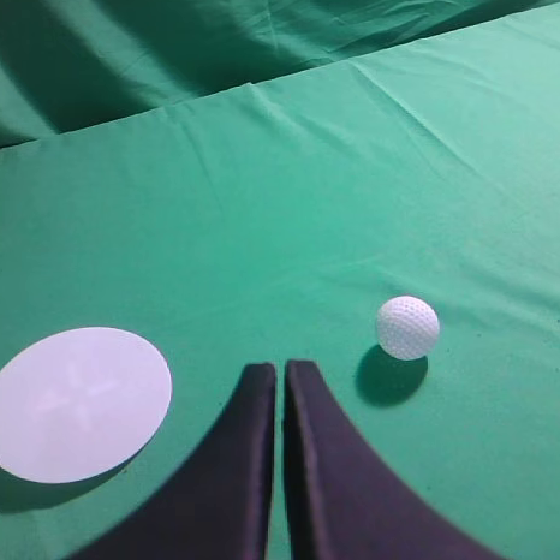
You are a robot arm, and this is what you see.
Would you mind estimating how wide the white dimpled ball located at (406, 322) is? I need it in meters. Approximately 0.037 meters.
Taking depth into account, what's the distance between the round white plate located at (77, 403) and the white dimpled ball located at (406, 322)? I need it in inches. Best guess: 8.6 inches.
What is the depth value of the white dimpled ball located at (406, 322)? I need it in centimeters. Around 36.2 centimeters.
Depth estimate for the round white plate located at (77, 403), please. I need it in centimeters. It's roughly 38.7 centimeters from the lens.
